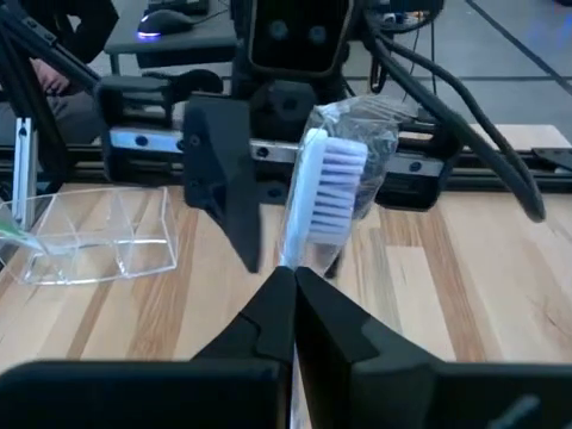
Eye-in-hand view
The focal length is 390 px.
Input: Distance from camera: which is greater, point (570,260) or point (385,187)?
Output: point (570,260)
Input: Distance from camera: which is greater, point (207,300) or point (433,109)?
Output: point (207,300)
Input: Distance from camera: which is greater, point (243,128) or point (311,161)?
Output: point (243,128)
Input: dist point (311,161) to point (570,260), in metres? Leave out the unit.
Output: 0.470
